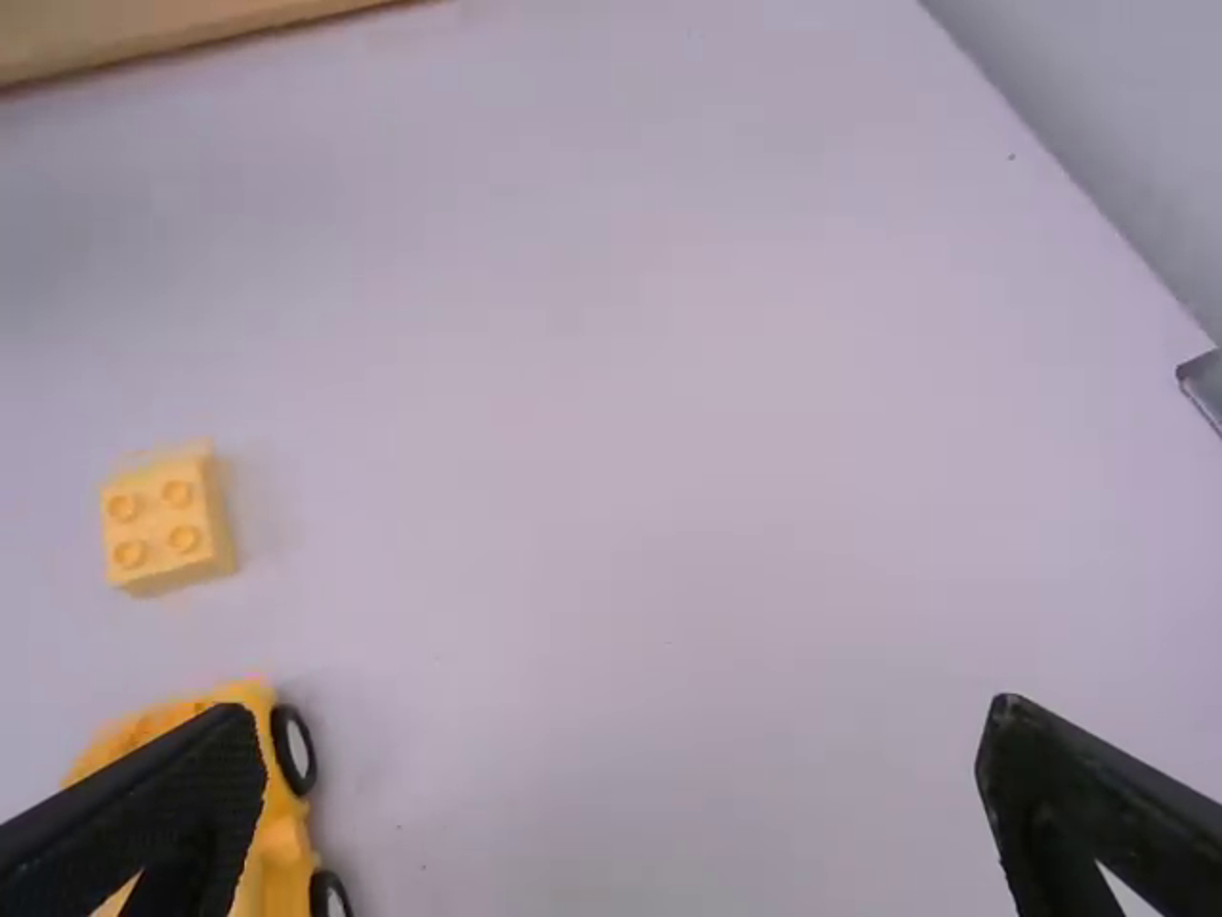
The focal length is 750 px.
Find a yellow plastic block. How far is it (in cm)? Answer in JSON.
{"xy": [163, 511], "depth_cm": 24.0}
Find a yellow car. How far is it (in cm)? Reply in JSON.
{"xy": [281, 883], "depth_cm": 19.1}
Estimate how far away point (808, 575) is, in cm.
26.7
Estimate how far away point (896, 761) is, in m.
0.244
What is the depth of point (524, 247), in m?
0.315
